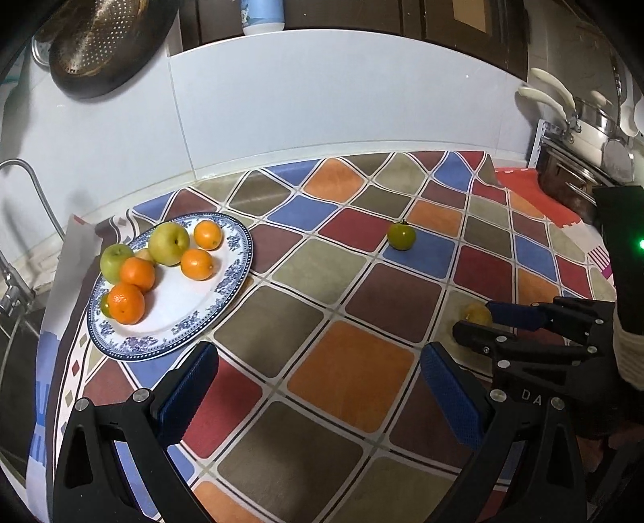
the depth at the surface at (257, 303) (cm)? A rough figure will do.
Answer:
Approximately 20 centimetres.
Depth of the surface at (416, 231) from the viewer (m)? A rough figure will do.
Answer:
Approximately 0.27 metres.
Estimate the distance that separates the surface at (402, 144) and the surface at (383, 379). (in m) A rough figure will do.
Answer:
The distance is about 0.36 metres.
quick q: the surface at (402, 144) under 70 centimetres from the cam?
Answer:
yes
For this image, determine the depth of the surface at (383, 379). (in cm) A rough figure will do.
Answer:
15 centimetres or so.
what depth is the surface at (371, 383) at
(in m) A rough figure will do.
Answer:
I'd say 0.15 metres.
